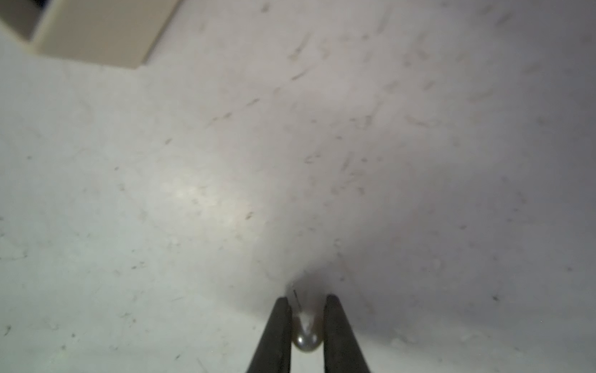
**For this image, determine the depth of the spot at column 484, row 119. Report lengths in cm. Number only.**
7.4

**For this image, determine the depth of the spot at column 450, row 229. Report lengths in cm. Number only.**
8.5

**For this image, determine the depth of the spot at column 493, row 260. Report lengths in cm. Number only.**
8.6

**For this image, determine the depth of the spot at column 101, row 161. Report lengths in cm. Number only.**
9.5

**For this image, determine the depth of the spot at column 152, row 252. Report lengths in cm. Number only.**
10.4

